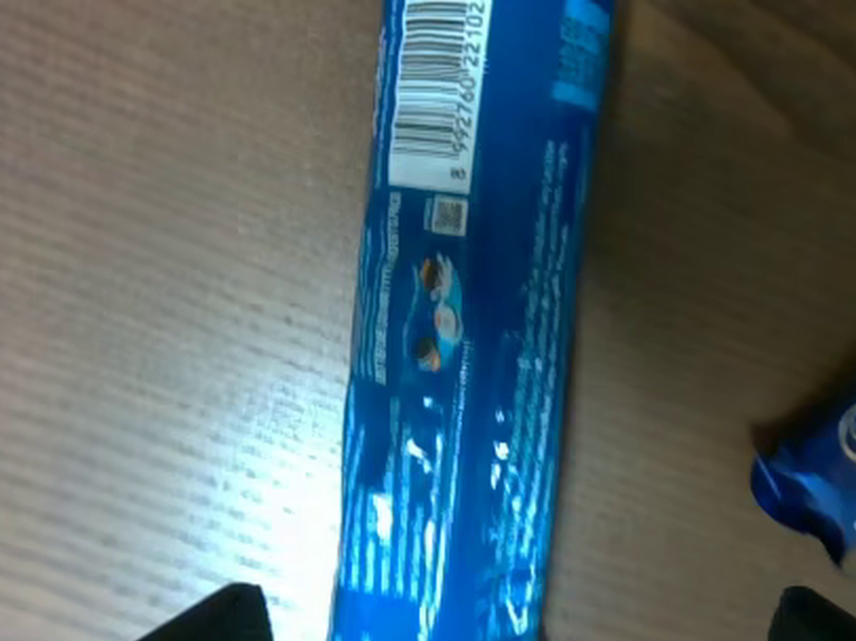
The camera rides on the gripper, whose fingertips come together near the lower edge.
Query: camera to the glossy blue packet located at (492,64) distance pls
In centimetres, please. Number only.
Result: 12.8
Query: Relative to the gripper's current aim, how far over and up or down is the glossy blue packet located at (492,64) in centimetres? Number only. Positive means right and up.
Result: (-0.3, 6.9)
